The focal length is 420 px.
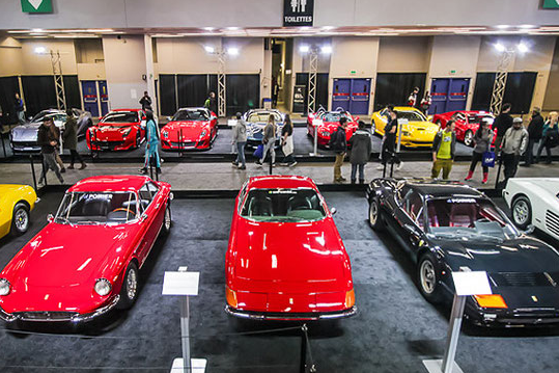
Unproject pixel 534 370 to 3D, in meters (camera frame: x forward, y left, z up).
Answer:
(4.45, -2.84, -2.05)

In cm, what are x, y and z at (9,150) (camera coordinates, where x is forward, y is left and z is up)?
(1486, 917, 122)

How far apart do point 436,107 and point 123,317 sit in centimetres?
2068

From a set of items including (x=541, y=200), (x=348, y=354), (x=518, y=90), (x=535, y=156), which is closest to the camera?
(x=348, y=354)

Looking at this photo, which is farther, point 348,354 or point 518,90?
point 518,90

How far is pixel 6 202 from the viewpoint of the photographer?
25.3ft

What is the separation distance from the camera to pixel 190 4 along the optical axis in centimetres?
1109

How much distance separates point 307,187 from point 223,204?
3677 mm

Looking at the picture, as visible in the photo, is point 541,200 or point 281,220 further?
point 541,200

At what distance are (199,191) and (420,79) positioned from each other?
1673 cm

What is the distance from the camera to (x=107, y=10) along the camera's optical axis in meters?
11.3

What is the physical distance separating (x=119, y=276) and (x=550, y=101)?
91.0 feet

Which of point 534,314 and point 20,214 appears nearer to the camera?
point 534,314

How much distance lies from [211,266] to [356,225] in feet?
10.6

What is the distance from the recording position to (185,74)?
2209cm

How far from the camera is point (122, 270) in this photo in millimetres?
5438

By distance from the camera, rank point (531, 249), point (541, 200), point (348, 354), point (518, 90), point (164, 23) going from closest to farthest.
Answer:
1. point (348, 354)
2. point (531, 249)
3. point (541, 200)
4. point (164, 23)
5. point (518, 90)

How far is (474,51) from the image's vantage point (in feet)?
70.9

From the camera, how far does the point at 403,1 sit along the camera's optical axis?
10.8 m

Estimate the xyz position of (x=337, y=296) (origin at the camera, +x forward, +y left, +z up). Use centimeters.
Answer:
(492, -69, -131)

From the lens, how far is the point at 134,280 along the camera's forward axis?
19.2 ft

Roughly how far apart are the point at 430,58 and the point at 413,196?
17.4 meters

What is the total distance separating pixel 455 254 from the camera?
5527mm
